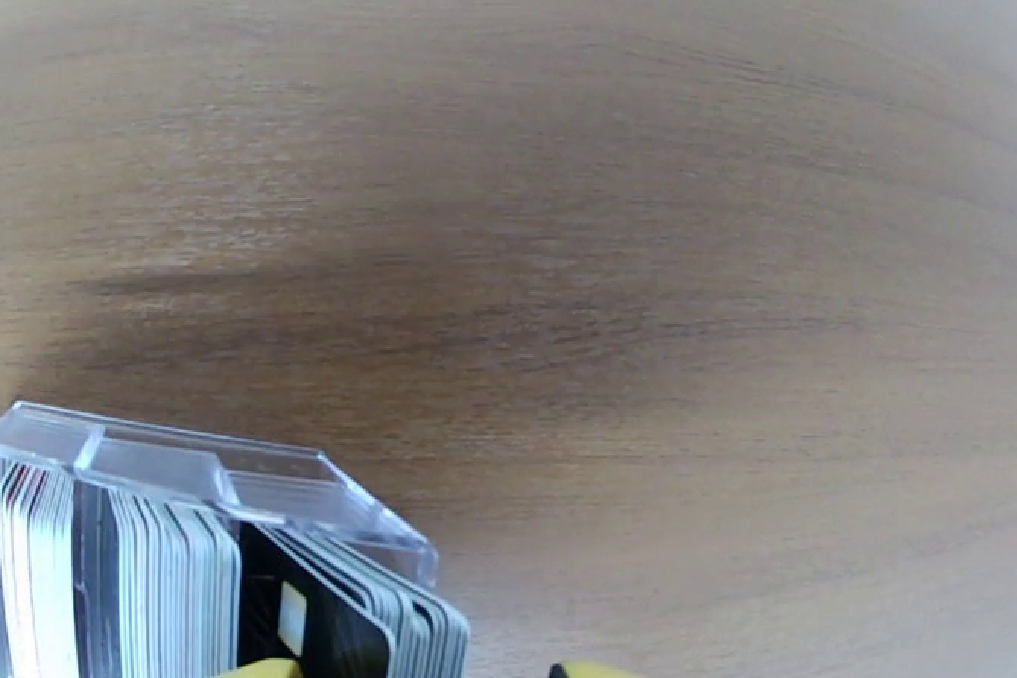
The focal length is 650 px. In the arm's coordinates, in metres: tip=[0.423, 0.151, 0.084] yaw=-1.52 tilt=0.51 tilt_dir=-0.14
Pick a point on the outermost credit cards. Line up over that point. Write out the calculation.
Outermost credit cards: pixel (354, 625)
Where the gripper would land: (465, 669)
Error right in the picture ≈ -0.017 m
Error up in the picture ≈ 0.010 m
Picture right, in the arm's axes = (cos(yaw), sin(yaw)) = (cos(-1.52), sin(-1.52)) = (0.051, -0.999)
Picture up, in the arm's axes = (-sin(yaw), cos(yaw)) = (0.999, 0.051)
Move = error right × picture right + error up × picture up = -0.017 × (0.051, -0.999) + 0.010 × (0.999, 0.051) = (0.009, 0.017) m
New position = tip + move = (0.423, 0.151) + (0.009, 0.017) = (0.432, 0.168) m
Length of the move = √(0.009² + 0.017²) = 0.019 m
Lined up before the move (within 0.02 m)? 0.019 < 0.02, so yes
